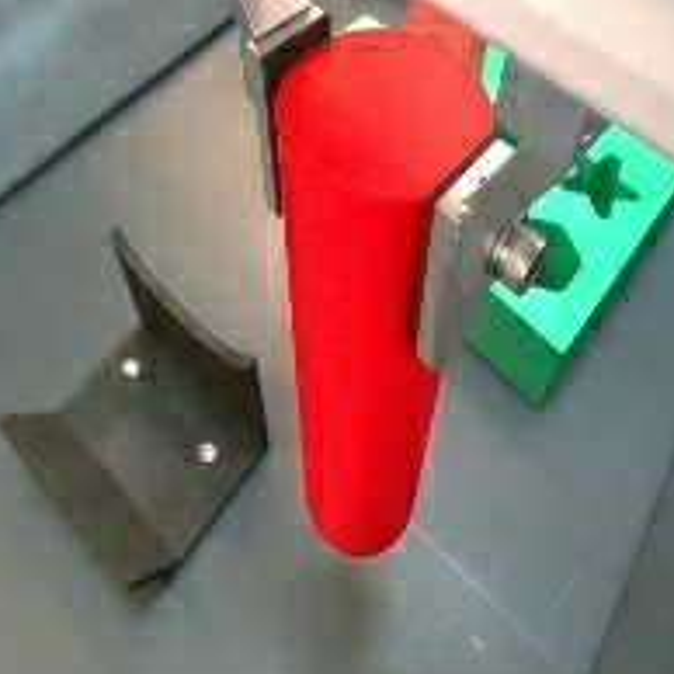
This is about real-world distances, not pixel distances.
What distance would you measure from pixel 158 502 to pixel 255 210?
0.651ft

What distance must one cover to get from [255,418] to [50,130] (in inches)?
11.63

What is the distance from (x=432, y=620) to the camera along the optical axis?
302 mm

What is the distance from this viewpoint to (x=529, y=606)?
305 mm

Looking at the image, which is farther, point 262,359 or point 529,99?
point 262,359

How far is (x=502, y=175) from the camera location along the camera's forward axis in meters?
0.104

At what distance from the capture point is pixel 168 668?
0.952ft

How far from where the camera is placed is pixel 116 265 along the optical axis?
0.418 metres

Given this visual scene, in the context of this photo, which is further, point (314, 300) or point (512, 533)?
point (512, 533)

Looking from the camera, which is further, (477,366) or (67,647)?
(477,366)

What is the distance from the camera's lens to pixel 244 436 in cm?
34.7

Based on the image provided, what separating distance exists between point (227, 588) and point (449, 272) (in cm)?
24.6

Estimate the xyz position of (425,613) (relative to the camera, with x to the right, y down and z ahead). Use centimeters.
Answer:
(5.0, 11.8, 30.4)

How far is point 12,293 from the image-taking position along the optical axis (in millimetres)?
406

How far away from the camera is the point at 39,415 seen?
33.8 cm

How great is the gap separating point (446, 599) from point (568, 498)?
0.307 ft

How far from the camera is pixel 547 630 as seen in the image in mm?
299

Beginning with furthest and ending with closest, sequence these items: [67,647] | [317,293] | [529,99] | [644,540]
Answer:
[644,540] → [67,647] → [317,293] → [529,99]

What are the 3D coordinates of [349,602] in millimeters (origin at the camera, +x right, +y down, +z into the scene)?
(7, 114, 306)

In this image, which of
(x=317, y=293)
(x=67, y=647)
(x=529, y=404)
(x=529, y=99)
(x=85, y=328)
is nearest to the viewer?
(x=529, y=99)

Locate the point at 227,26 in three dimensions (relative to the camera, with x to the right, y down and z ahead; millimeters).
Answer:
(-112, -240, 563)

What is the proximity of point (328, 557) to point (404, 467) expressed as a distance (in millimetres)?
153

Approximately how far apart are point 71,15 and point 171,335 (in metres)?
0.279
